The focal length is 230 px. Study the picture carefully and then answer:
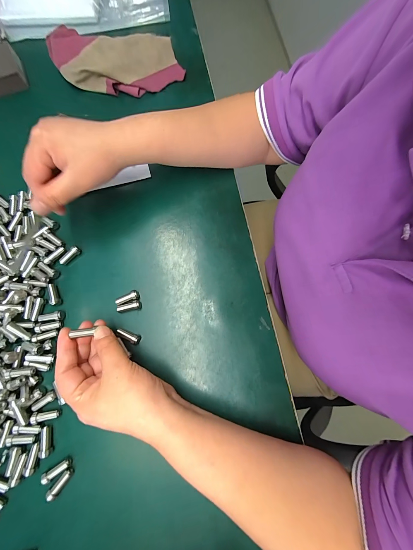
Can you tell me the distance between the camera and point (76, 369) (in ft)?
0.712

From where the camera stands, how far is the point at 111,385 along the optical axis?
0.197m

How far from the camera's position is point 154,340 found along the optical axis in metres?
0.265

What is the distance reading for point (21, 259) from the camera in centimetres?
27.8

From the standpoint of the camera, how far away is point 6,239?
0.912ft

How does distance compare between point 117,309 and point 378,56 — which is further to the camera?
point 117,309

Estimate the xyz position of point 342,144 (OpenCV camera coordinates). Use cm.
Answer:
(11.5, -11.0, 19.5)

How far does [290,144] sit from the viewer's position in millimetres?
277

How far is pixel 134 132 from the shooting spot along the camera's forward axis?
0.762 feet

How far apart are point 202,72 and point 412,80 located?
30.3 centimetres

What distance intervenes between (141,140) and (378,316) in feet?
0.882

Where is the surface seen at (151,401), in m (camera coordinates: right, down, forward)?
(-0.046, 0.106, 0.193)

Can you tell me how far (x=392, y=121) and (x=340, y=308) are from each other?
0.488 ft

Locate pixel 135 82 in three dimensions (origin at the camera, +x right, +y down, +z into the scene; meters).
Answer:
(-0.105, -0.284, 0.340)

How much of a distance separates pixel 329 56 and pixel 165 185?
211mm

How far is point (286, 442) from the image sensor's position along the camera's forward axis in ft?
0.740

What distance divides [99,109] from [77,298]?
30.2 centimetres

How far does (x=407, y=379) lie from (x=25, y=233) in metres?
0.407

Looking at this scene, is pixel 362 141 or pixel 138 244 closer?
pixel 362 141

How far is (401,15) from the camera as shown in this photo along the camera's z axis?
0.162 m

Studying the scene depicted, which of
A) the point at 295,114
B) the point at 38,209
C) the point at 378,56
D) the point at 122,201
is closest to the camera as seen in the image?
the point at 378,56

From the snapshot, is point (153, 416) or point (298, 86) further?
point (298, 86)

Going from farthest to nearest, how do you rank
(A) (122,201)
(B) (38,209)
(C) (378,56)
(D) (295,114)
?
1. (A) (122,201)
2. (D) (295,114)
3. (B) (38,209)
4. (C) (378,56)
